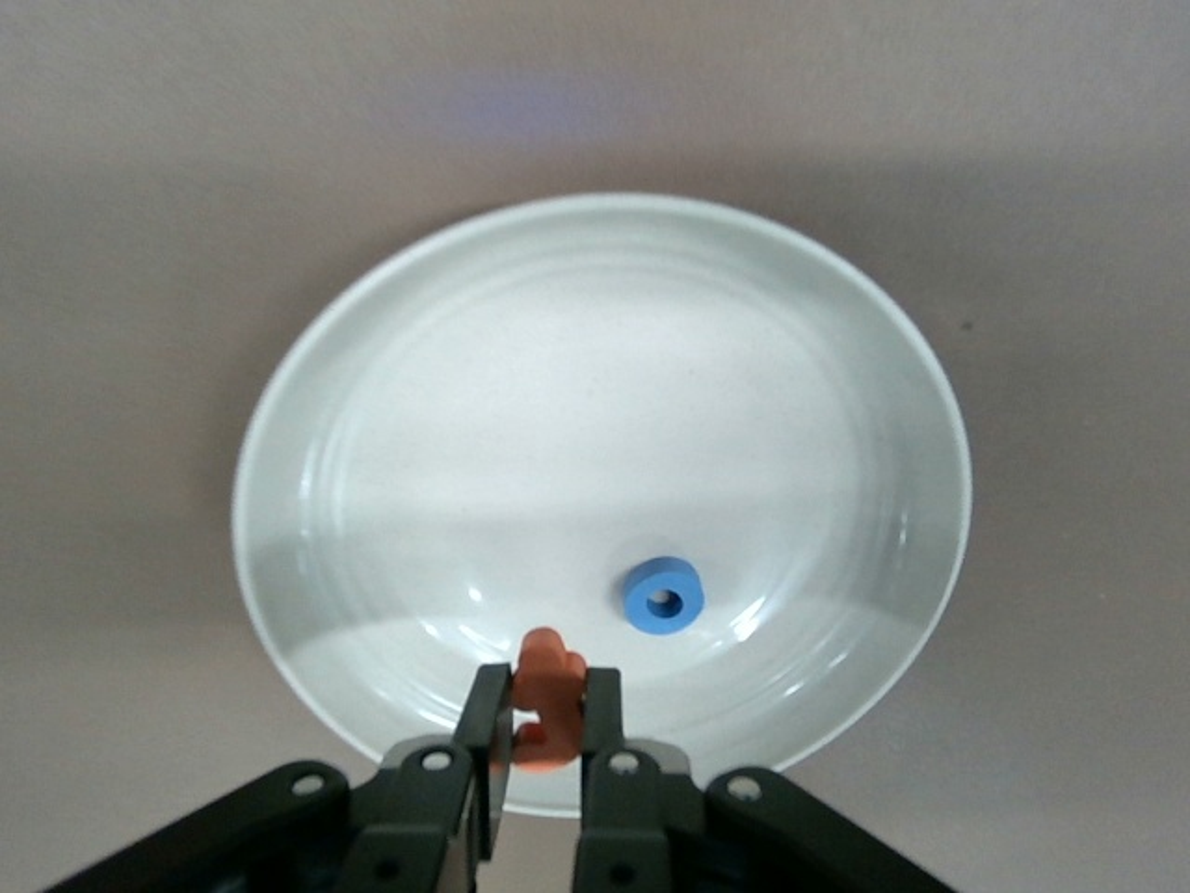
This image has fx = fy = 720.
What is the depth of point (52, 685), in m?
0.23
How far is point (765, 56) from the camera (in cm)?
16.7
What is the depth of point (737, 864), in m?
0.10
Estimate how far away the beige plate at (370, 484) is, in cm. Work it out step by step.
True span ≈ 18.9 cm
Edges: (241, 457), (971, 511)
Span in pixels = √((971 − 241)² + (511 − 457)²) = 732 px
Depth = focal length × true span ÷ span in pixels = 720 × 18.9 ÷ 732 = 18.6 cm
